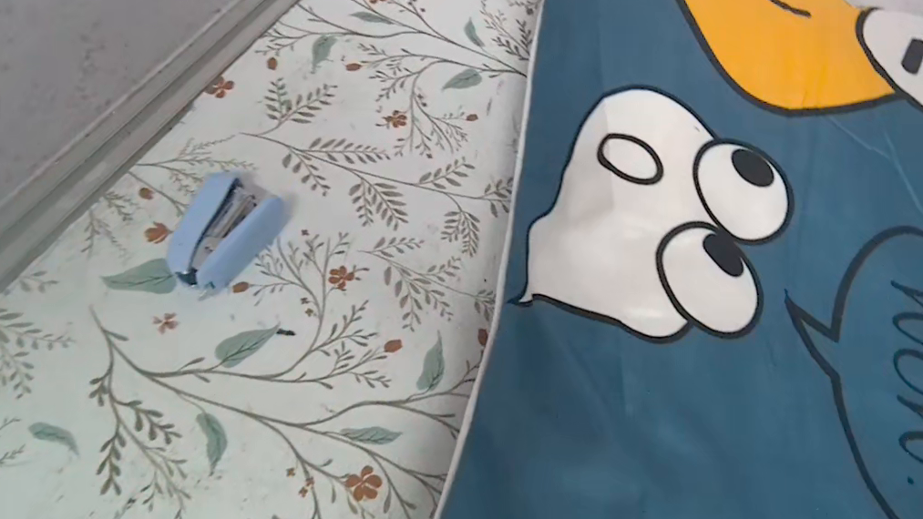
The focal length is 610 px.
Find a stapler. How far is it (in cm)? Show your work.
Pixel: (221, 232)
Edge pixels: (191, 285), (256, 183)
Apparent span = √((256 − 191)² + (285 − 183)²) = 121 px
Real span ≈ 6.2 cm
Depth = focal length × real span ÷ apparent span = 610 × 6.2 ÷ 121 = 31.3 cm
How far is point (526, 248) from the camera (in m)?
0.300
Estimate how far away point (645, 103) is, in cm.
33.5
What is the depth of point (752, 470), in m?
0.254
